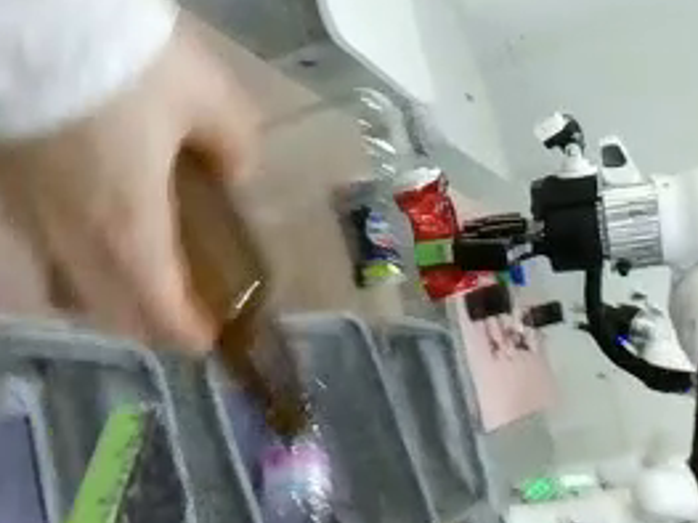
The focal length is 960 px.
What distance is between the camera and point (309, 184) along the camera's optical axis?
3.518 feet

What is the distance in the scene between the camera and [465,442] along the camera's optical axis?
3.725 ft

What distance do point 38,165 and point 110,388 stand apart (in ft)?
0.804

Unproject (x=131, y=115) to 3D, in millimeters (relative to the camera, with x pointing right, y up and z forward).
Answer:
(-72, 47, 309)

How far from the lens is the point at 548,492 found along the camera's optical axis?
2.339 metres

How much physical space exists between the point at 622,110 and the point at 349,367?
2811mm

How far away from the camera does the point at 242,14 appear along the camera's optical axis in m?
1.612

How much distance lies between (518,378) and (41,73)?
2.290 meters

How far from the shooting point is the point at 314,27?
1304 millimetres

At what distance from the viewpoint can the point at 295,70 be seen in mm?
1395

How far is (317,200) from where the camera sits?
42.69 inches

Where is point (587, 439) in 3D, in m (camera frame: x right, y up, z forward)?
(0.858, -0.658, 3.382)

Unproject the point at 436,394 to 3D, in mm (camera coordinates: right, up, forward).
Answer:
(104, -161, 1149)

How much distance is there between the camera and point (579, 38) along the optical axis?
3.436m

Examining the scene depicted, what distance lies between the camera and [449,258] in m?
0.868

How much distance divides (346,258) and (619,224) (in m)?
0.394
